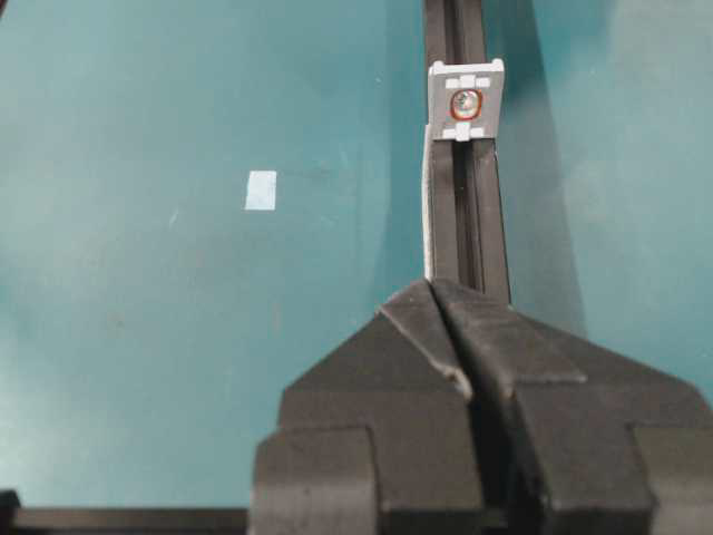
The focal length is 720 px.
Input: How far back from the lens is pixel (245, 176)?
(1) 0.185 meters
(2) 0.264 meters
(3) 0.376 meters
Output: 2
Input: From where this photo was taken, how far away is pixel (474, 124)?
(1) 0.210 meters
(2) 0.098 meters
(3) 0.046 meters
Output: 1
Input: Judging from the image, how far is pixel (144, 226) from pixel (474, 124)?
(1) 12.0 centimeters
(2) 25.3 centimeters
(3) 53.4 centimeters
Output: 1
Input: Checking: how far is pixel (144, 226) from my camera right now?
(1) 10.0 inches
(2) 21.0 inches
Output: 1
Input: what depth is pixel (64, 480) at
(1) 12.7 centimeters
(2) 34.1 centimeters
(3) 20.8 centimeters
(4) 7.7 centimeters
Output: 3
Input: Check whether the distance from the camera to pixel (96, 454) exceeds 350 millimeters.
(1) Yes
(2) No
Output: 2
